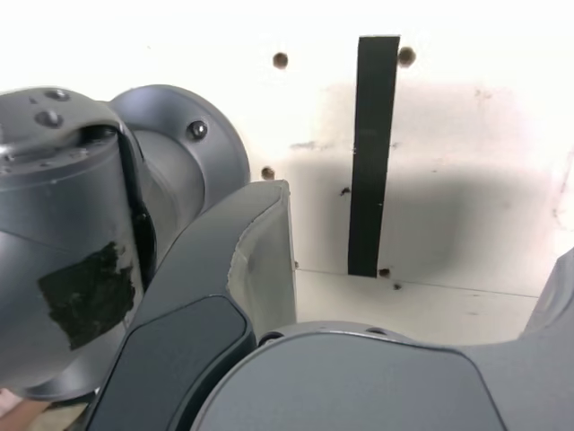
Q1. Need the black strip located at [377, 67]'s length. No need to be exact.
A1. I'd say 147 millimetres.

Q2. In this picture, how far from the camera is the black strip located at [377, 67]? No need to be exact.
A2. Around 178 millimetres.

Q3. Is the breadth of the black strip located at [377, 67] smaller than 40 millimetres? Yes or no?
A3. yes

